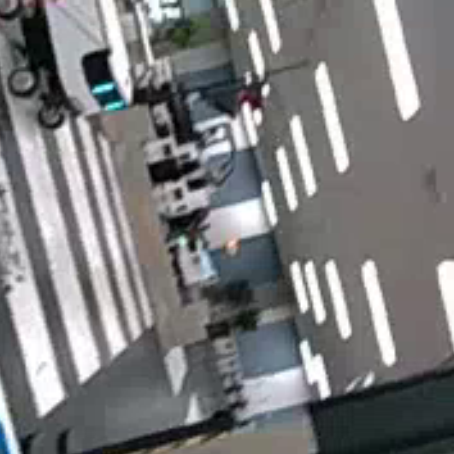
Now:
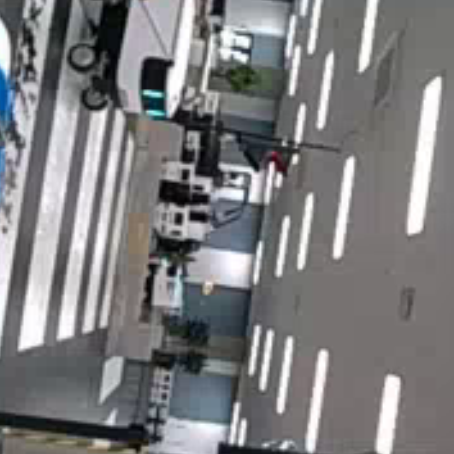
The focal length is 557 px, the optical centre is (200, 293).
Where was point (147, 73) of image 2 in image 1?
[90, 70]
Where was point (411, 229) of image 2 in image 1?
[407, 110]
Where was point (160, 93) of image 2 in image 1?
[110, 84]
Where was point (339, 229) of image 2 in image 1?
[336, 140]
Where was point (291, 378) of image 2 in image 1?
[345, 300]
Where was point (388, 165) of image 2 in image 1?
[359, 57]
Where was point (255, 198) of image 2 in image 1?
[241, 144]
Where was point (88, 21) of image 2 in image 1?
[14, 45]
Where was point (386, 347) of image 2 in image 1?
[429, 236]
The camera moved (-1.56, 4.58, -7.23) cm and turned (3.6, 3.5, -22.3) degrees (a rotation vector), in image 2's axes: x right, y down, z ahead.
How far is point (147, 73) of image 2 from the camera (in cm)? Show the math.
Same point in image 1: (90, 70)
Lens distortion: small
Without the rotation = (90, 70) rotated by (-3.6, -3.5, 22.3) degrees = (144, 76)
Disparity in x = 144 − 147 = -3 px, too small to triangulate
Depth by eye ≈ 348.1 cm
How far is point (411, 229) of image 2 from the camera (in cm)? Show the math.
Same point in image 1: (407, 110)
Lens distortion: small
Without the rotation = (407, 110) rotated by (-3.6, -3.5, 22.3) degrees = (412, 233)
Disparity in y = 233 − 229 = 4 px, too small to triangulate
Depth by eye ≈ 447.2 cm
